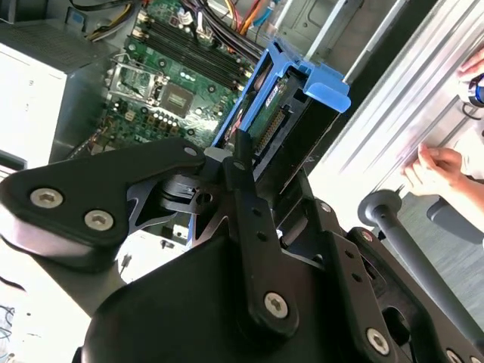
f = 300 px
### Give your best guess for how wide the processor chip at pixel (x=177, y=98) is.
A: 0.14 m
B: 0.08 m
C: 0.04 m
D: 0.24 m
C

